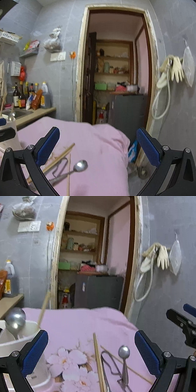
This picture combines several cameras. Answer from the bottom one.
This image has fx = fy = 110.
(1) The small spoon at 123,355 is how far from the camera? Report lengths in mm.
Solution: 251 millimeters.
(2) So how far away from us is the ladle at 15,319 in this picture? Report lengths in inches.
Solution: 5.1 inches.
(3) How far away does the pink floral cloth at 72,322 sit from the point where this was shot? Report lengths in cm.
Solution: 38.6 centimeters.
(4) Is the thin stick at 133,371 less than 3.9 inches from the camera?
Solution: No.
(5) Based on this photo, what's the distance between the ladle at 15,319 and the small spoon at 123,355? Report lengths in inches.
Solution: 10.6 inches.
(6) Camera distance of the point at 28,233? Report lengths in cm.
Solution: 55.5 centimeters.
